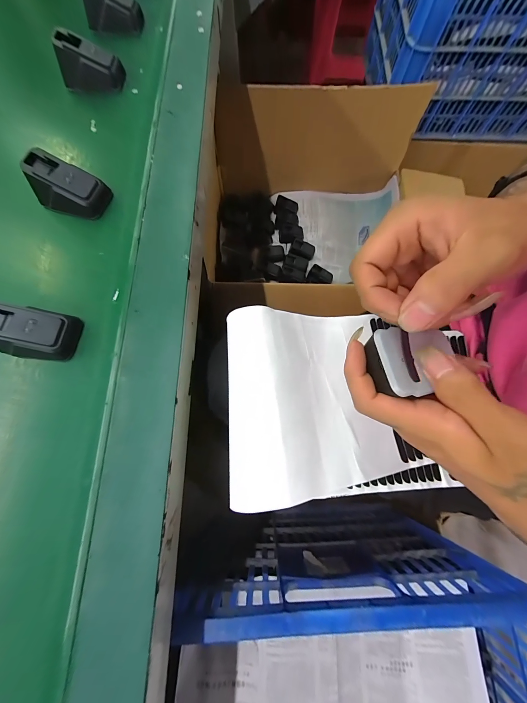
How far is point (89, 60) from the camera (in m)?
0.304
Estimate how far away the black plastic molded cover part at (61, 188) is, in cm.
26.6
